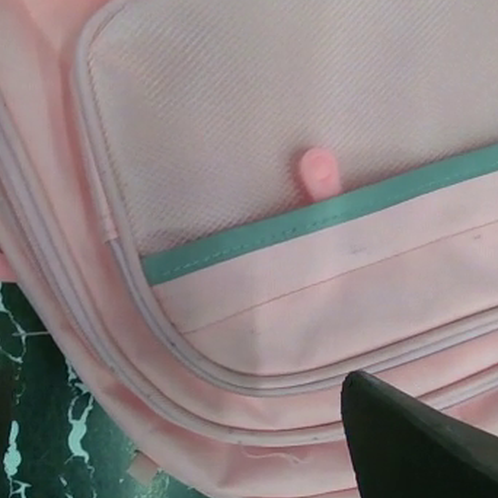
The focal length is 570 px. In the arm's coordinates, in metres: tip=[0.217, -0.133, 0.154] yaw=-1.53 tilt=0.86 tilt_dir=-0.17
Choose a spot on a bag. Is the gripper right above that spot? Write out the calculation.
Bag: at (265, 176)
Where the gripper would land: (143, 361)
Error right in the image ≈ 0.041 m
Error up in the image ≈ 0.063 m
Image right, in the arm's axes = (cos(yaw), sin(yaw)) = (cos(-1.53), sin(-1.53)) = (0.041, -0.999)
Image up, in the arm's axes = (-sin(yaw), cos(yaw)) = (0.999, 0.041)
Move = error right × image right + error up × image up = 0.041 × (0.041, -0.999) + 0.063 × (0.999, 0.041) = (0.065, -0.038) m
Goal = tip + move = (0.217, -0.133) + (0.065, -0.038) = (0.282, -0.171) m
Distance to move = √(0.065² + (-0.038)²) = 0.075 m
Lined up (within 0.02 m)? 0.075 ≥ 0.02, so no
